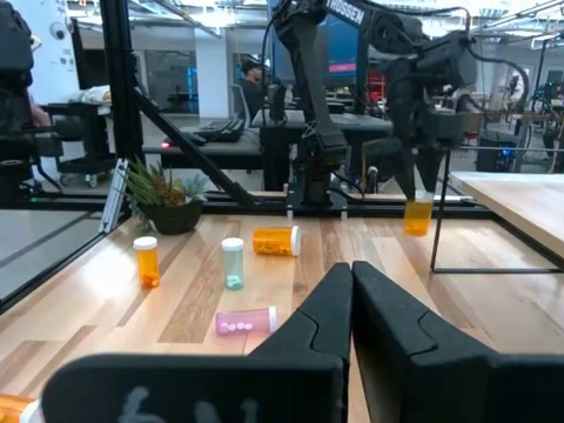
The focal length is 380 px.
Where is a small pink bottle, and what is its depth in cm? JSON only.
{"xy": [252, 321], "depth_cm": 42.9}
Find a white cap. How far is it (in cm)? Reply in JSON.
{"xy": [147, 242], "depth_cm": 50.2}
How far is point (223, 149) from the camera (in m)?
1.644
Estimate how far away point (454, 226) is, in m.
0.766
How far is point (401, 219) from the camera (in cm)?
79.8
